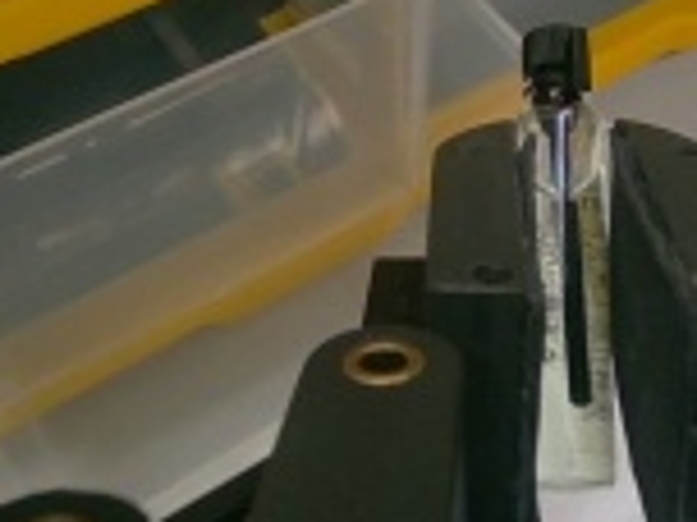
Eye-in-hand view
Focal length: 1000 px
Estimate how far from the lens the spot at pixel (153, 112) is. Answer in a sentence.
The image puts the spot at pixel (153, 112) at a depth of 18.6 cm.
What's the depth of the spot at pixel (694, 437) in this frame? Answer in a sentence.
From where the picture was taken, the spot at pixel (694, 437) is about 7.7 cm away.
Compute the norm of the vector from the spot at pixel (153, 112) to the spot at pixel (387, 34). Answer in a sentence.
Measured in 3D, the distance from the spot at pixel (153, 112) to the spot at pixel (387, 34) is 5.1 cm.
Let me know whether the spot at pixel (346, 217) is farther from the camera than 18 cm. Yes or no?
yes
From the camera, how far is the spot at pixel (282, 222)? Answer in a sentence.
The z-distance from the camera to the spot at pixel (282, 222) is 23.7 cm.
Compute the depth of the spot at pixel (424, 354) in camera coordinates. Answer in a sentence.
Relative to the camera, the spot at pixel (424, 354) sits at a depth of 7.3 cm.
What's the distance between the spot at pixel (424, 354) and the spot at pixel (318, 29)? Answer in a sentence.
The actual distance between the spot at pixel (424, 354) and the spot at pixel (318, 29) is close to 13.2 cm.
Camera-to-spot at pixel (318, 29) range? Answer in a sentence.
Along the camera's viewing axis, the spot at pixel (318, 29) is 19.4 cm out.
